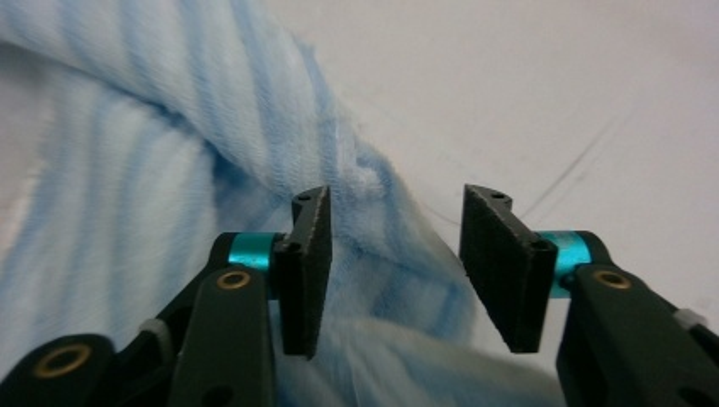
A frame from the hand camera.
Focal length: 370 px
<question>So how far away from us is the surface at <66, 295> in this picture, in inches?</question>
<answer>About 4.1 inches</answer>
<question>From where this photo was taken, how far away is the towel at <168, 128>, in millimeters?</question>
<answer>About 140 millimeters</answer>
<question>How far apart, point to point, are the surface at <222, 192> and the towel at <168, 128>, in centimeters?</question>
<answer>About 3.8 centimeters</answer>
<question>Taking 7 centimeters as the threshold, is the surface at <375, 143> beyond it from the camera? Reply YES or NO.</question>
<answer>YES</answer>
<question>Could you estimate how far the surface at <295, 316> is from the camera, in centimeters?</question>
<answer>About 7.2 centimeters</answer>
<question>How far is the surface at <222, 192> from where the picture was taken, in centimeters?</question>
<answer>About 12.8 centimeters</answer>
